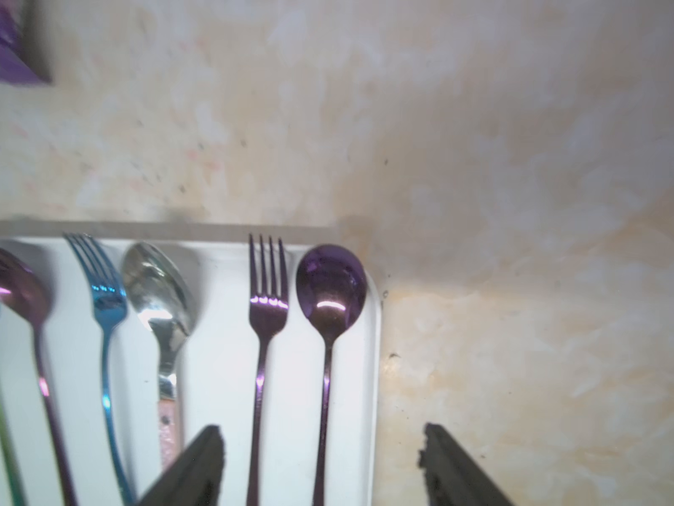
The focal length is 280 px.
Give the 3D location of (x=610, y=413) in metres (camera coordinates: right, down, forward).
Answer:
(0.160, 0.087, 0.168)

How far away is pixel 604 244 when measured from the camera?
15.4cm

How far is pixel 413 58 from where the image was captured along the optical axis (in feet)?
0.48

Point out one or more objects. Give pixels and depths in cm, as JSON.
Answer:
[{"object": "purple fork", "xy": [267, 306], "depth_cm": 16.6}, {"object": "white tray", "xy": [217, 351], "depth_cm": 17.6}, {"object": "purple spoon", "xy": [330, 285], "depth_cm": 14.5}]

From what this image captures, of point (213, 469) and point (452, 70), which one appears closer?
point (213, 469)

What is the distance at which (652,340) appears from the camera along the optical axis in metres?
0.16

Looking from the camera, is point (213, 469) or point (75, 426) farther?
point (75, 426)

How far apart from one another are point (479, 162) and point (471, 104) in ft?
0.09

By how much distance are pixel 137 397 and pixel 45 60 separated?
0.637 ft

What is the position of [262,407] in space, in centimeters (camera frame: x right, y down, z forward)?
(-4.9, 9.4, 18.0)

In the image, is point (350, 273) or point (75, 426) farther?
point (75, 426)

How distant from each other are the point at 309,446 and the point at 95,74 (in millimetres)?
240

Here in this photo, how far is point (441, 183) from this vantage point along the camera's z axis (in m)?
0.15

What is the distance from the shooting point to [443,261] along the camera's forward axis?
0.526 ft

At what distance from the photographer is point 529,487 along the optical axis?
0.586 ft

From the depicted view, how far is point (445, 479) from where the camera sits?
0.246 ft

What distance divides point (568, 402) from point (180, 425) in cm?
24.5

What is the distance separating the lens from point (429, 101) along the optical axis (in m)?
0.15
